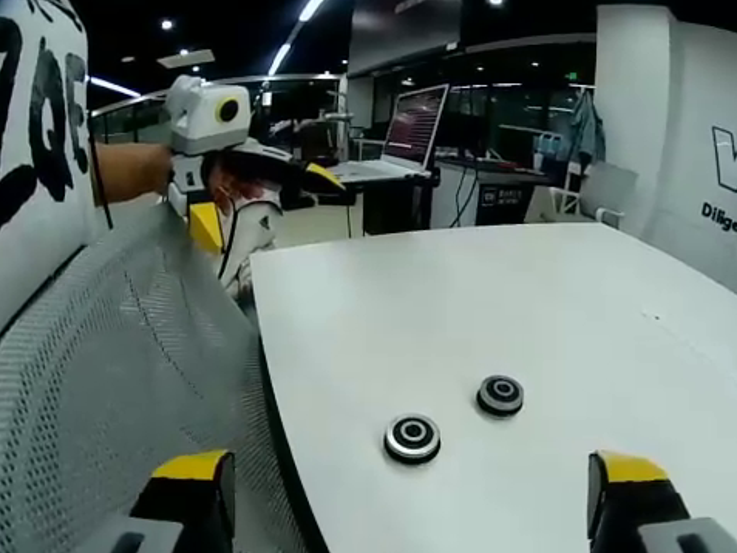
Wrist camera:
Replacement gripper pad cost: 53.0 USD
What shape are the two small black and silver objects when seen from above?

They are round, like discs.

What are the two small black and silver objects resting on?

The white table

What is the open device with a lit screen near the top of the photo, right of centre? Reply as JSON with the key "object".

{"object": "laptop"}

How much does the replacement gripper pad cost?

53.0 USD

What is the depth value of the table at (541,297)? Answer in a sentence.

The estimated depth of the table at (541,297) from the camera is 46.1 cm.

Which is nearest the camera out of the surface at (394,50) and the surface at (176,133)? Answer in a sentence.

Between the surface at (176,133) and the surface at (394,50), the nearer to the camera turns out to be the surface at (176,133).

